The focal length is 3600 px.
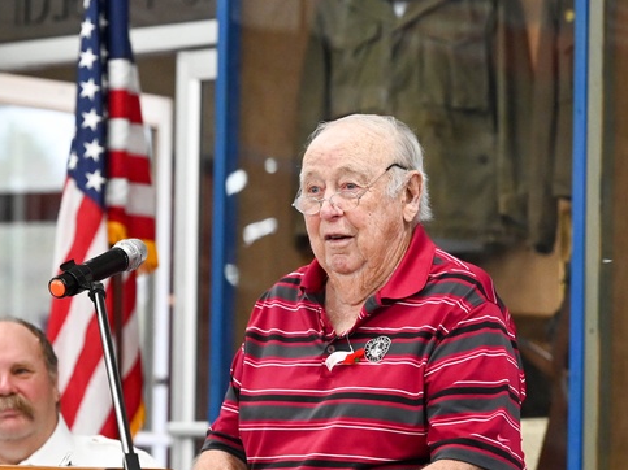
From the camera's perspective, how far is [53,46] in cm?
1220

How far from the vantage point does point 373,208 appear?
5.92 m

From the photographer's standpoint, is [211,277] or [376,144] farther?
[211,277]

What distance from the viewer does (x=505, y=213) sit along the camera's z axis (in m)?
10.2

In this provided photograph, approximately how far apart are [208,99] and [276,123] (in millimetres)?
1175

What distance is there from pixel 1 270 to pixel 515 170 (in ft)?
9.97

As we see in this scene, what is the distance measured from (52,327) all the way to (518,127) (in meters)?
1.44

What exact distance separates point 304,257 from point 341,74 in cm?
55

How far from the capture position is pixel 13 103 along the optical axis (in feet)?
41.4

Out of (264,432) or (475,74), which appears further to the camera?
(475,74)

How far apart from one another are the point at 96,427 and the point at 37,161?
300 cm

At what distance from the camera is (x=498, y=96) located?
33.8ft

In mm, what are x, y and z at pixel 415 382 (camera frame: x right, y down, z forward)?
(156, 228, 5557)

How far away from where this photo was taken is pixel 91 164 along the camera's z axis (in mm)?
10225

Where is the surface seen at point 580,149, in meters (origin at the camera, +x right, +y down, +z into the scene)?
(0.67, -0.21, 9.04)

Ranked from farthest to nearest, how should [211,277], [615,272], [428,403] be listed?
[211,277] → [615,272] → [428,403]

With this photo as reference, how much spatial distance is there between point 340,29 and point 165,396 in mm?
1755

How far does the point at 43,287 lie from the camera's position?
42.3ft

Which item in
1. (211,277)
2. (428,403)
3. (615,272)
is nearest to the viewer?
(428,403)

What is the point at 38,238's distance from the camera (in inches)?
508

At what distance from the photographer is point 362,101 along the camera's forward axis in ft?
34.7

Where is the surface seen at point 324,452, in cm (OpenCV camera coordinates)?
(2, 34, 561)

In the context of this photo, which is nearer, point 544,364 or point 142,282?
point 544,364
